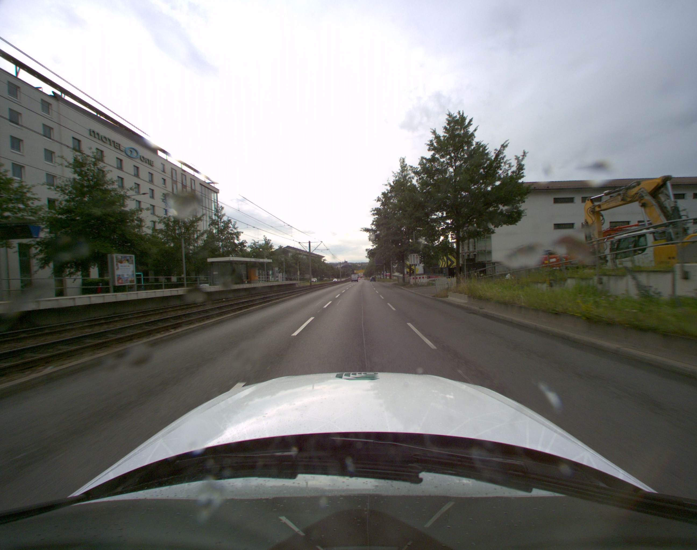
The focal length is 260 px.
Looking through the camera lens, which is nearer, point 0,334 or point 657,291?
point 657,291

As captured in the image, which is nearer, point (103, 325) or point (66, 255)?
point (103, 325)

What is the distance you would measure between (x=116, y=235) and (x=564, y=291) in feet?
110

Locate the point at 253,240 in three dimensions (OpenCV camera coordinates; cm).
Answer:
(-2321, -755, 6055)

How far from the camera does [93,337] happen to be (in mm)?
7860

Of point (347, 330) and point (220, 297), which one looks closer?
point (347, 330)

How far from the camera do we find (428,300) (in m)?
15.1

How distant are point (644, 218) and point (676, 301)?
12959 mm

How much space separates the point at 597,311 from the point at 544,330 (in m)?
1.17

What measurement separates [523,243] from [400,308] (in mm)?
29515

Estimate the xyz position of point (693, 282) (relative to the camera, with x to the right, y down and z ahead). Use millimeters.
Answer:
(7472, 191, 5728)

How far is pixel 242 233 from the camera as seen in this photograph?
4905 cm

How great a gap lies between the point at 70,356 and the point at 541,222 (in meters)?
41.8

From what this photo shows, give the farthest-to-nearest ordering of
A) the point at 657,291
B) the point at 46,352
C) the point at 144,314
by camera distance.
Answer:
the point at 144,314
the point at 46,352
the point at 657,291

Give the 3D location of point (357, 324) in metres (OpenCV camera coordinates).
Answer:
(0.13, 1.53, 7.89)

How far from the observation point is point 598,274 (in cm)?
792

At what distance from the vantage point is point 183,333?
685 centimetres

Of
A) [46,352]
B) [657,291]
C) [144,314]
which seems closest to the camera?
[657,291]

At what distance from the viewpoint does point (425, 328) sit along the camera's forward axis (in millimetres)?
7296

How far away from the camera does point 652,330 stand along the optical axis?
4.77m

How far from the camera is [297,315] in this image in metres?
10.1

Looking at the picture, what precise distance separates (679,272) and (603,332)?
7.54 ft

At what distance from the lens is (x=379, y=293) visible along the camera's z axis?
2188cm
